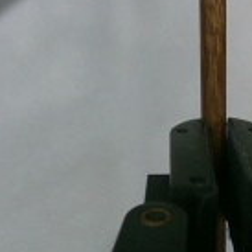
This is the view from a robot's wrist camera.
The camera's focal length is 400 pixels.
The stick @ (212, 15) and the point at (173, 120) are 7 centimetres apart.
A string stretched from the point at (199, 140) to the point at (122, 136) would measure 7 centimetres.
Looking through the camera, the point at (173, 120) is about 16 centimetres away.
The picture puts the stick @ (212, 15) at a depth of 9 centimetres.
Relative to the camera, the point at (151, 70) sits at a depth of 16 centimetres.
